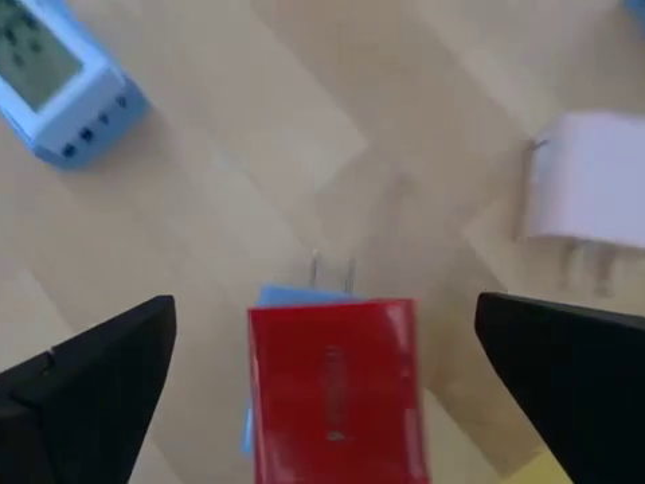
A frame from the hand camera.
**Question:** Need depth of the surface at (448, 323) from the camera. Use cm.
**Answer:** 16.8 centimeters.

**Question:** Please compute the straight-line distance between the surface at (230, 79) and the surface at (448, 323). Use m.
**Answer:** 0.130 meters.

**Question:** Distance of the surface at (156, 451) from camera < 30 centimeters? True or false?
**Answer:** True.

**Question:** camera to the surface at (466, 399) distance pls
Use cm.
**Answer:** 16.5 centimeters.

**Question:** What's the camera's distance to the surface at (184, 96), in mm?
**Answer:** 177 millimeters.

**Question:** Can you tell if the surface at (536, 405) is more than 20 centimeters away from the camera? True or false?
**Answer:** False.

